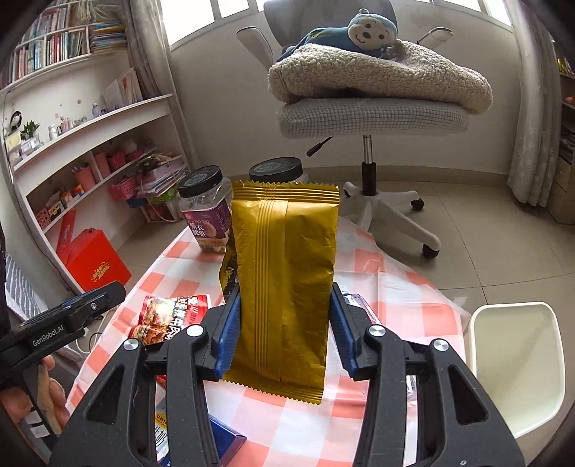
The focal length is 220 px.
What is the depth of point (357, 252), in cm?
38.1
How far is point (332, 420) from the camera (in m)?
0.18
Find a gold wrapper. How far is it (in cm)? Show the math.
Pixel: (284, 226)
Opposite edges: (240, 288), (329, 294)
Size in the image = √((329 − 240)² + (294 − 288)²) = 89 px
Actual size ≈ 4.4 cm
Depth = focal length × actual size ÷ size in the image = 220 × 4.4 ÷ 89 = 10.9 cm
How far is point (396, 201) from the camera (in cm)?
80.1
